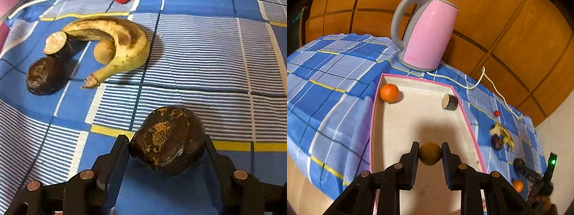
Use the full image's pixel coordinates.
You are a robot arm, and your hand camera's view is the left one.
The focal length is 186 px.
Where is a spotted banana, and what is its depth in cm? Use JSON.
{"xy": [119, 42], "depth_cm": 16.2}
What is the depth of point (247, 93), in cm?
14.6
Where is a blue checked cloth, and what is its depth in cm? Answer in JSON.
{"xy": [257, 60], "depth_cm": 16.5}
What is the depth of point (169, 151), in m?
0.098
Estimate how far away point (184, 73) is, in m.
0.164
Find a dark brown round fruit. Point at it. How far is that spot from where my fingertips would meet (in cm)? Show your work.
Where the fingertips would meet: at (164, 140), depth ~ 12.9 cm
Dark brown round fruit: at (167, 138), depth ~ 10.2 cm
Ahead = object depth - fingertip depth = 10.2 - 12.9 = -2.7 cm
Right of the fingertips ~ 0.1 cm
Down from the fingertips ~ -0.8 cm
Distance = sqrt(ahead**2 + right**2 + down**2) = sqrt((-2.7)**2 + 0.1**2 + (-0.8)**2) = 2.8 cm
